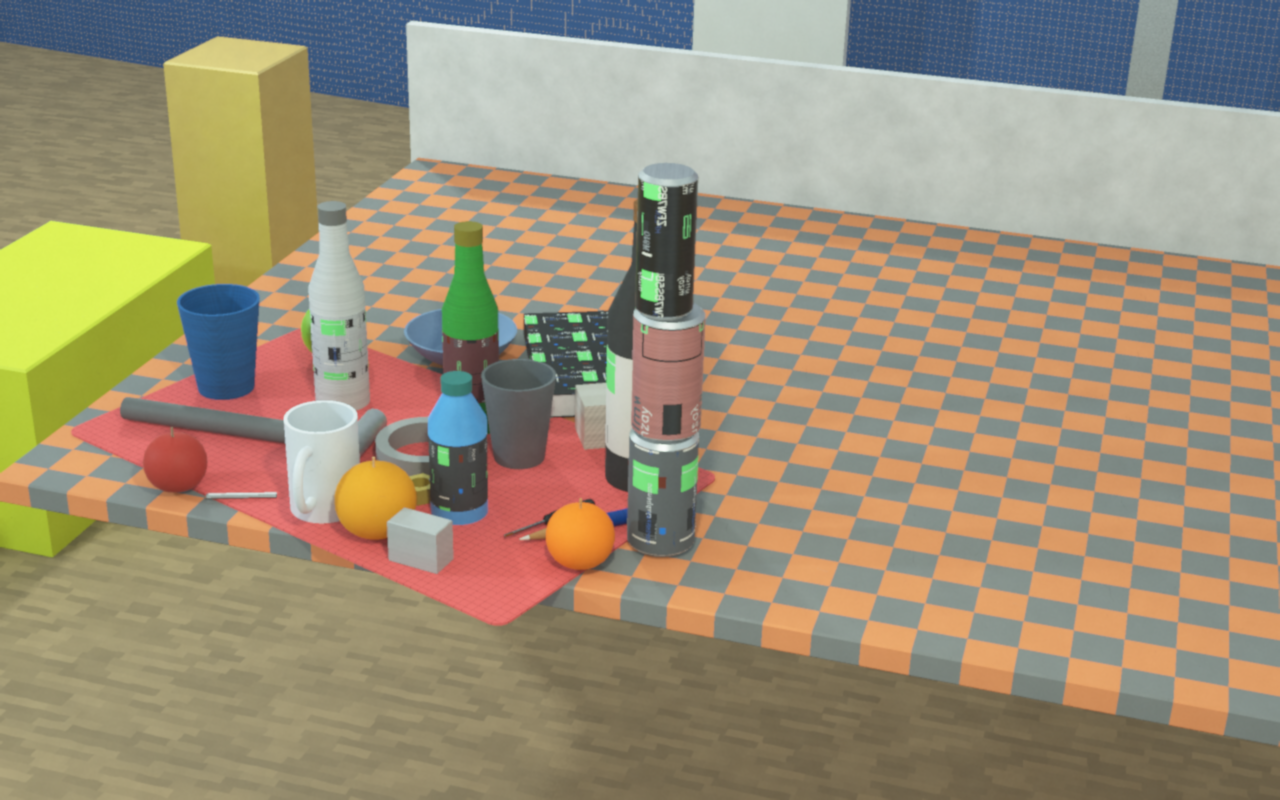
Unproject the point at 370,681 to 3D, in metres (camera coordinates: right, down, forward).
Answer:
(-0.415, 0.433, 2.705)

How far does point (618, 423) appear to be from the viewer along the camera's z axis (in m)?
1.769

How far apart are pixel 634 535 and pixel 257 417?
0.457 meters

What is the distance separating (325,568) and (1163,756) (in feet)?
4.555

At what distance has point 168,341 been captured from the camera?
325.5cm

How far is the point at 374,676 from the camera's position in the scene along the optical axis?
2717mm

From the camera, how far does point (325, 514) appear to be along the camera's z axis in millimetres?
1724

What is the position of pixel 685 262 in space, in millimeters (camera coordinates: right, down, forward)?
(40, -122, 1563)

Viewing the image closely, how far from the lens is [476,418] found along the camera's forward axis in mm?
1695

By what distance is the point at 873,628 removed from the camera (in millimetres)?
1591

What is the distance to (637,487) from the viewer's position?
166.0cm

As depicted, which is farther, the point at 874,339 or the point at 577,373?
the point at 874,339

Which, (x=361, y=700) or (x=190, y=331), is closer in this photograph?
(x=190, y=331)

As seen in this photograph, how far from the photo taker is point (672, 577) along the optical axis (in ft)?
5.444

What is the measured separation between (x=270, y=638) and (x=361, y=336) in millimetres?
1033

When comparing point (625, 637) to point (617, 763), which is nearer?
point (617, 763)

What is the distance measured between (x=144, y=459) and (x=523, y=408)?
1.251 ft

